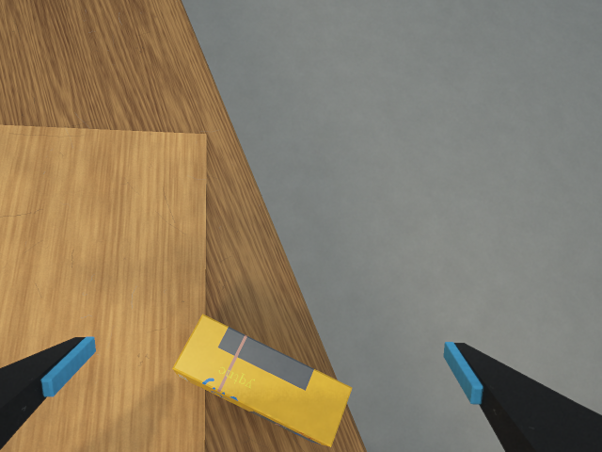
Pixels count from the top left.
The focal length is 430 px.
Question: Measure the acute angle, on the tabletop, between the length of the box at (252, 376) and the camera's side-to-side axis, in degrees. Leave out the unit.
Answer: 24

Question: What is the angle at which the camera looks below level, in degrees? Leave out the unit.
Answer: 64

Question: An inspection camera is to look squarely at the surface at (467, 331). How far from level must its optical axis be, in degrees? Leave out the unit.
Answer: 90

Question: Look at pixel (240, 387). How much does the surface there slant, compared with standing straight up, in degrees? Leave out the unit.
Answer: 90

